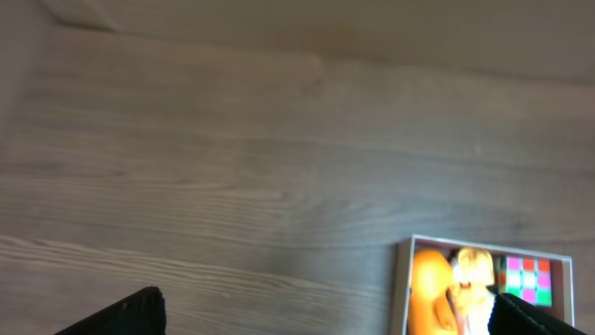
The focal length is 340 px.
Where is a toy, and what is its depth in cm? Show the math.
Location: (521, 272)
Opposite edges: (497, 281), (550, 281)
Apparent size = 550 - 497 = 53 px
Physical size ≈ 6.5 cm
Distance from the camera = focal length × physical size / apparent size = 340 × 6.5 / 53 = 41.7 cm
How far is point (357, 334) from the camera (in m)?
0.463
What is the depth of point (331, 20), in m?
0.494
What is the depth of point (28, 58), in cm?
56.6
